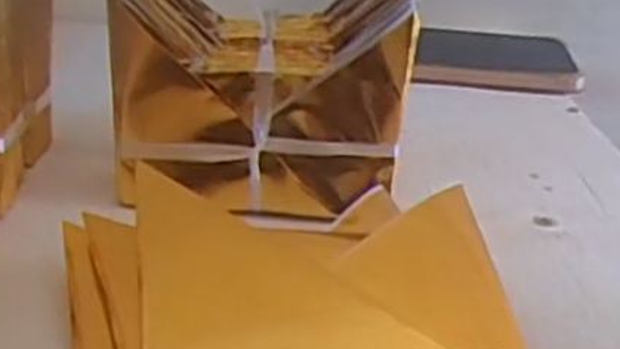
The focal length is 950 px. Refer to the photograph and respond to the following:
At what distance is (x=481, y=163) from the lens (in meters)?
0.382

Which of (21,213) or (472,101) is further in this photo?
(472,101)

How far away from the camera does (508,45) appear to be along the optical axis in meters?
0.545

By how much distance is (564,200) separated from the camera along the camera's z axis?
36.0 centimetres

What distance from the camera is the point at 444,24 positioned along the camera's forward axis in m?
0.545

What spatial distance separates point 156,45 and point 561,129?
21.6 cm

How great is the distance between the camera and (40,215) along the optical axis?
1.066 feet

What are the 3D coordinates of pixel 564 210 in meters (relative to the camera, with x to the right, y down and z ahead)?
(0.094, 0.013, 0.350)

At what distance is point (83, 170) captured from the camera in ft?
1.176

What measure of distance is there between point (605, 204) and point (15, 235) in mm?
214

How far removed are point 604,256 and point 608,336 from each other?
0.053 meters

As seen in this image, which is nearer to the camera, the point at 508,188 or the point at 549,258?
the point at 549,258

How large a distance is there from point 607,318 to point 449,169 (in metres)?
0.115

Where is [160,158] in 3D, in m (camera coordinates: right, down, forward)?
(-0.050, -0.005, 0.321)

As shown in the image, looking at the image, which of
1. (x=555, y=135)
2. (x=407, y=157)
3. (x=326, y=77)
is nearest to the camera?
(x=326, y=77)

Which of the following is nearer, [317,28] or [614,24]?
[317,28]

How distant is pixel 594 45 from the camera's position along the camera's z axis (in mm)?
575

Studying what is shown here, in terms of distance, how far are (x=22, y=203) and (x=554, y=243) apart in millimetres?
185

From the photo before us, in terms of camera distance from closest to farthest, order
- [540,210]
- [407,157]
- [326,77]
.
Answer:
[326,77] → [540,210] → [407,157]

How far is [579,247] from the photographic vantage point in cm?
32.6

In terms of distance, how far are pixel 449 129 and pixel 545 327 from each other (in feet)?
0.532

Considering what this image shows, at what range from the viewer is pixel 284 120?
31.5 cm

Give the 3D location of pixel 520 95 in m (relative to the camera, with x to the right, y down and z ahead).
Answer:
(0.105, -0.040, 0.474)
